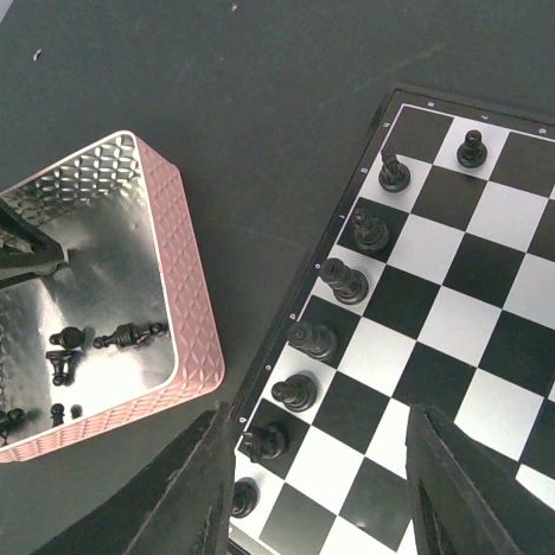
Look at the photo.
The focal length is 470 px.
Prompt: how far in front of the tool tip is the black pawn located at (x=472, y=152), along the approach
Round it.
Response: 18cm

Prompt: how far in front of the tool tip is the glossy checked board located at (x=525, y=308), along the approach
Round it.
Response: 12cm

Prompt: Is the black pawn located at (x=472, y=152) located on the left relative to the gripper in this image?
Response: no

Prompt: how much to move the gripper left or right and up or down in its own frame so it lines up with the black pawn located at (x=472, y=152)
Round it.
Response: 8cm to the right, then 2cm up

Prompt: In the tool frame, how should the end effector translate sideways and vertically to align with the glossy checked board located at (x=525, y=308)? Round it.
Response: 10cm to the right, then 4cm down

